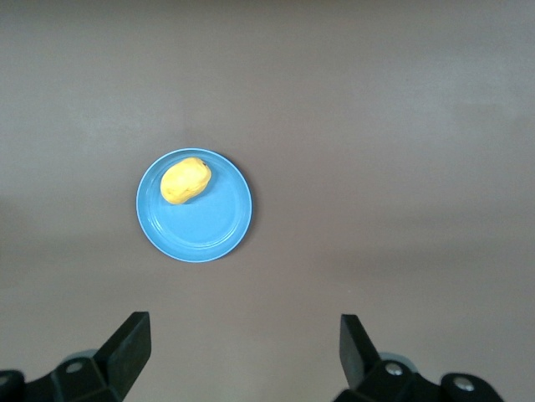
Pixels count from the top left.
**Question:** Are you pointing at the blue plate seen at (197, 230) closely enough that the miss is under 2 in?
**Answer:** no

**Question:** Along the gripper's pointing direction, how far is the fingertip plane from the blue plate seen at (197, 230) in inches?
**Answer:** about 16.3 in

